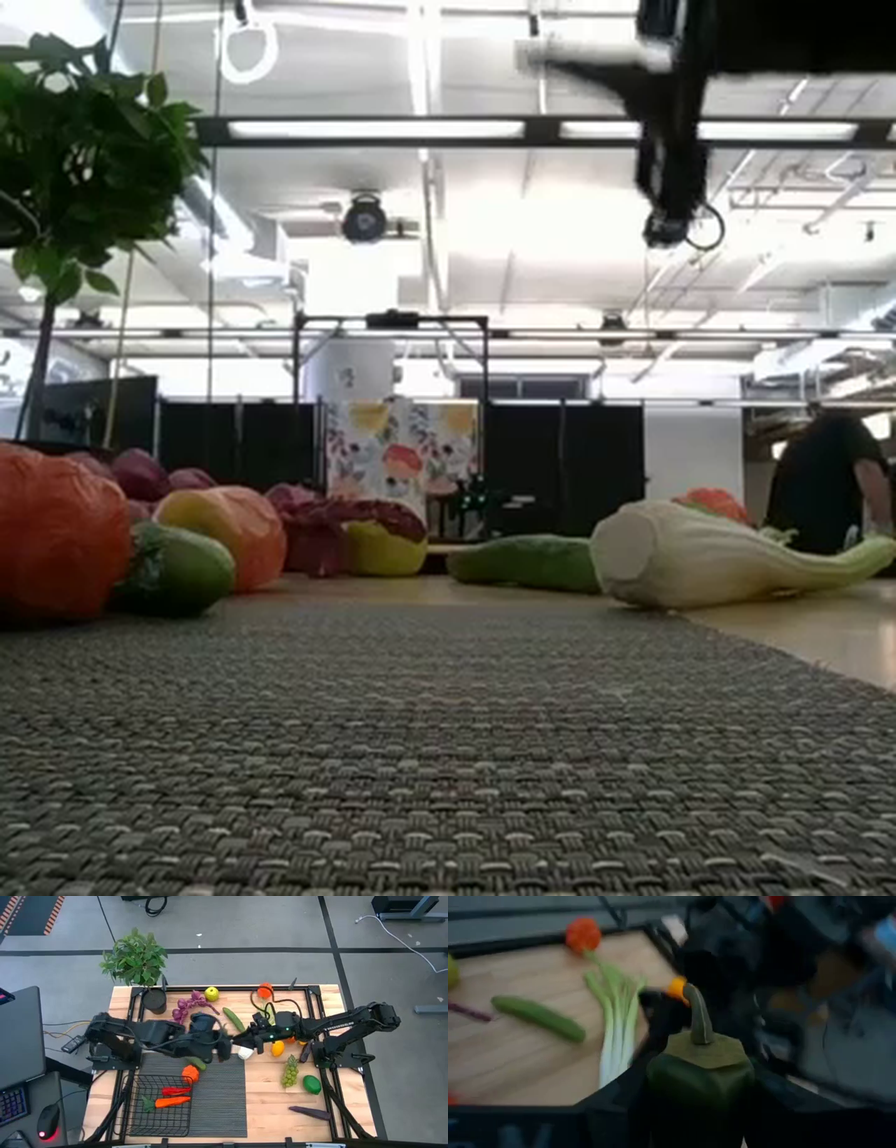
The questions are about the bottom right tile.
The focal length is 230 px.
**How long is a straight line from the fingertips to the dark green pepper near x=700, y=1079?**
3.5 cm from the fingertips.

